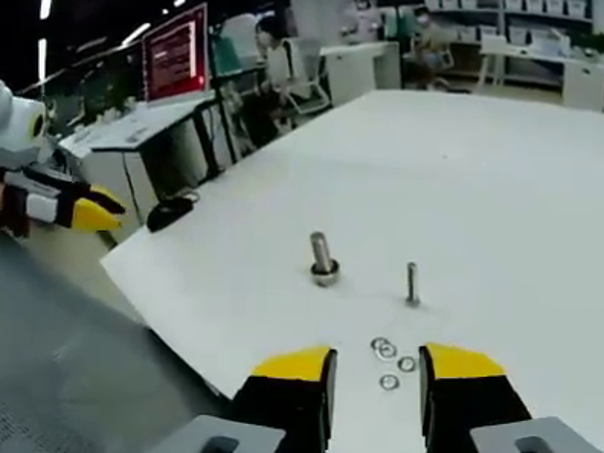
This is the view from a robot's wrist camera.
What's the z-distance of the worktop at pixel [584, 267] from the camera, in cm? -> About 28.9 centimetres from the camera.
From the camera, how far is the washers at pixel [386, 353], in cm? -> Maybe 29.5 centimetres.
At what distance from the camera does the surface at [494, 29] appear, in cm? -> Close to 381.9 centimetres.
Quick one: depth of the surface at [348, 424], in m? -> That's 0.243 metres.
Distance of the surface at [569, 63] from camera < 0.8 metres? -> no
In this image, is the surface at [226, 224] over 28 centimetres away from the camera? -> yes
